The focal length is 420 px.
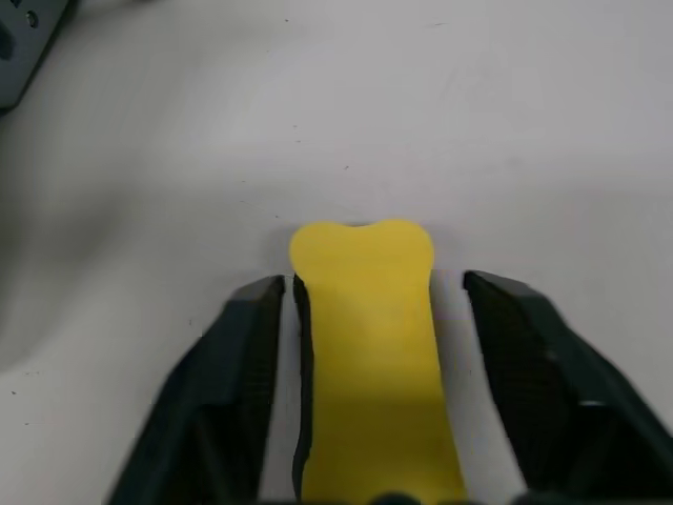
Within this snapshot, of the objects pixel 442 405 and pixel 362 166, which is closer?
pixel 442 405

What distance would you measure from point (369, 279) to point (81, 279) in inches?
3.16

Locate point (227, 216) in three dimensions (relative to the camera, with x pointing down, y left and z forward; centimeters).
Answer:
(-1.1, 3.1, 12.6)

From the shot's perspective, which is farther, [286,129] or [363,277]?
[286,129]

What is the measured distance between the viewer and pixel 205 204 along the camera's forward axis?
127 mm

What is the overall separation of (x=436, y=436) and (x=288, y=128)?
10.5 centimetres

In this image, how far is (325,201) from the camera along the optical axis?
13.0 cm

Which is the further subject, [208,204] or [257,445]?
[208,204]

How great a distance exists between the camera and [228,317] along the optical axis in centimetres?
7.7

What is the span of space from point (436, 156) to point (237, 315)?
9.2cm

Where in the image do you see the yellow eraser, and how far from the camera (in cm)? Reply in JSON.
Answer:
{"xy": [368, 358], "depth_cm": 9.1}

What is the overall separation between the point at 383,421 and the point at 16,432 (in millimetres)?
89

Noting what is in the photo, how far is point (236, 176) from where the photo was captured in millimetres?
132

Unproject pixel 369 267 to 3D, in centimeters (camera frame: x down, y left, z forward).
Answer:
(0.4, -0.9, 10.1)

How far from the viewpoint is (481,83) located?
0.508ft

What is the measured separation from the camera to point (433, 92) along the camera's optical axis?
0.499 feet

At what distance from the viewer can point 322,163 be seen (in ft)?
0.447

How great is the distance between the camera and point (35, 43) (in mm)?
145
